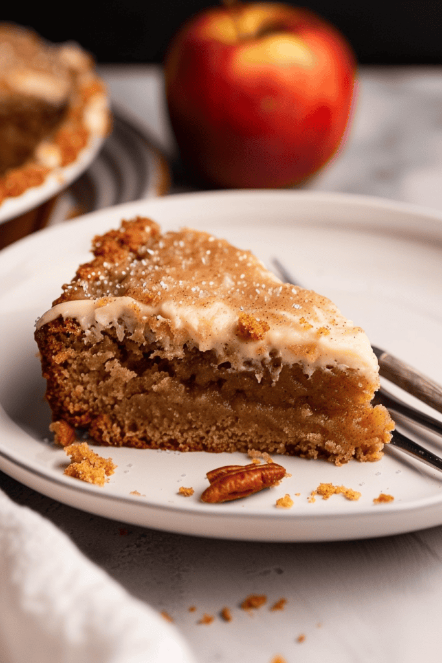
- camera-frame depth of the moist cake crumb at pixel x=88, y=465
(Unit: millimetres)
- 312 mm.
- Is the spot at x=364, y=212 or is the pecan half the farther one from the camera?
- The spot at x=364, y=212.
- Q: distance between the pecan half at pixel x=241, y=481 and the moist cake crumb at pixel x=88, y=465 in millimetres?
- 44 mm.
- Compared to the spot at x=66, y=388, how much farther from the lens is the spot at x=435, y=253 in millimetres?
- 90 mm.
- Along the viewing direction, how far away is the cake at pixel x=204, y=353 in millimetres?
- 329 mm.
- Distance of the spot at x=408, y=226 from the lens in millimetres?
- 431 mm.
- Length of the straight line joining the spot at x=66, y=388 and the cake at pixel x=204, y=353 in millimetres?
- 44 mm.
